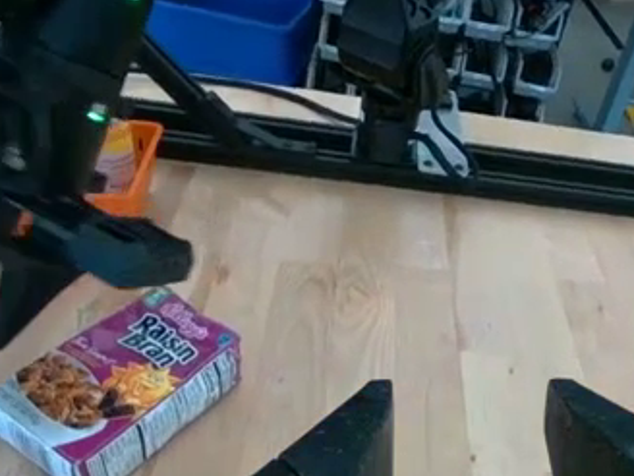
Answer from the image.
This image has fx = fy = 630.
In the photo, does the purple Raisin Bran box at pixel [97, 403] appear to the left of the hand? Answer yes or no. Yes
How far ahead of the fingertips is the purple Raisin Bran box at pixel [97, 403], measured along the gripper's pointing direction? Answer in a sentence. The purple Raisin Bran box at pixel [97, 403] is 19.3 cm ahead.
